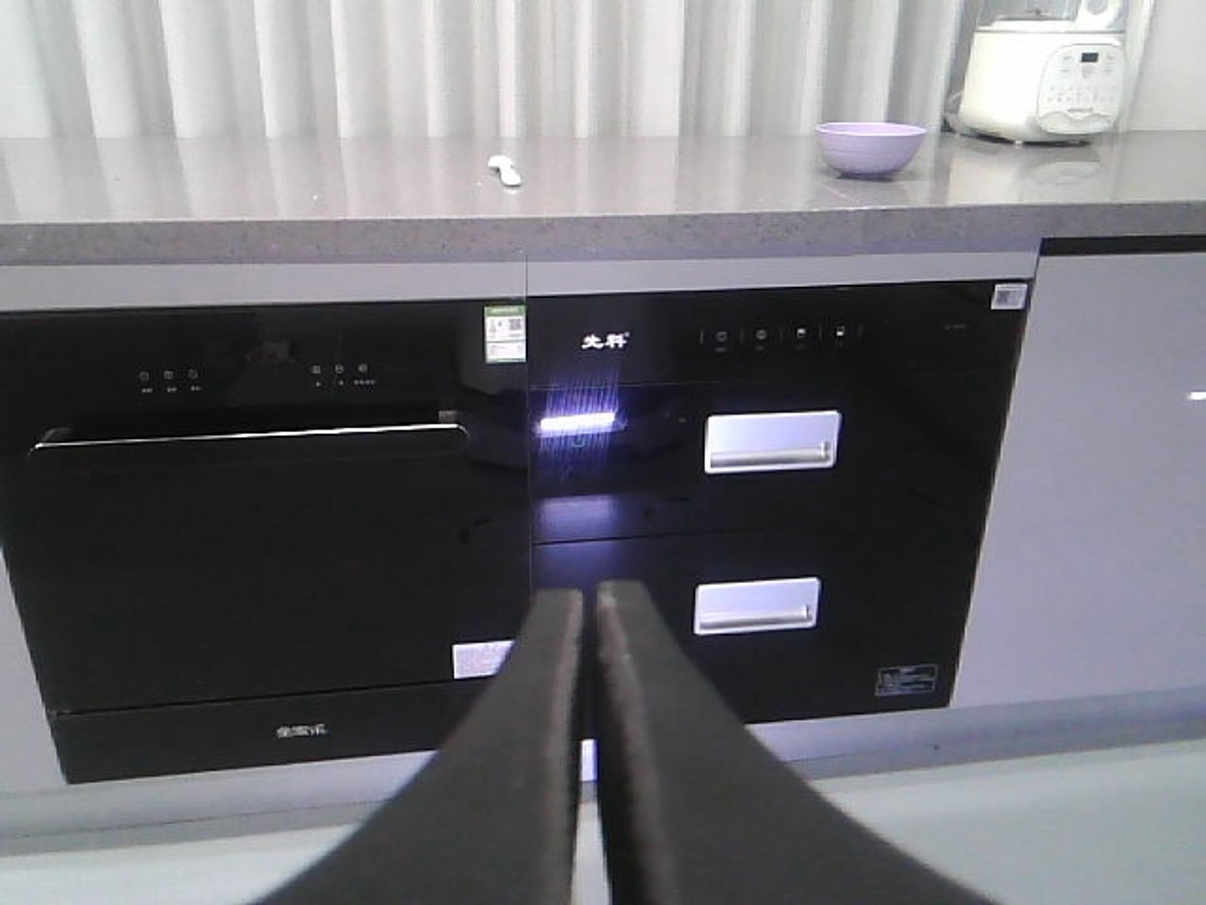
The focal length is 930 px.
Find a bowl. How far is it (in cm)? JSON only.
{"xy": [871, 149], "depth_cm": 114.9}
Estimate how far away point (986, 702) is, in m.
1.360
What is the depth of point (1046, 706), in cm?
138.5
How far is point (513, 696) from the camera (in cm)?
8.7
